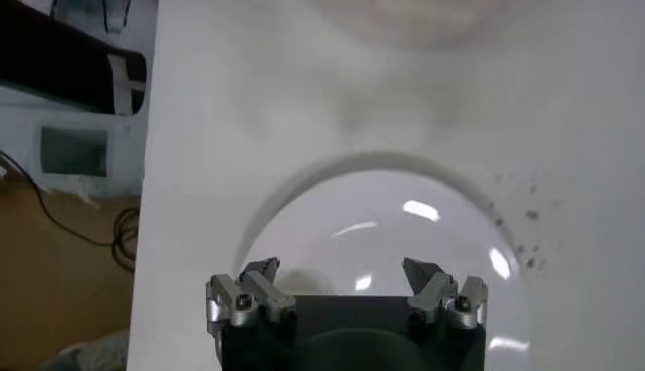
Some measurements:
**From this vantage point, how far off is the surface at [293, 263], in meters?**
About 0.359 m.

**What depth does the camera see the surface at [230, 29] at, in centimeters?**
About 37.9 cm.

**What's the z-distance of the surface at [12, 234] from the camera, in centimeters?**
About 98.1 cm.

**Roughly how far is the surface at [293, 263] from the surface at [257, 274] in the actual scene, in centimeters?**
About 18.1 cm.

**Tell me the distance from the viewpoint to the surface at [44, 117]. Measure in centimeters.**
About 84.1 cm.

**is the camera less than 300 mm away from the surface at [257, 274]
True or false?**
True.

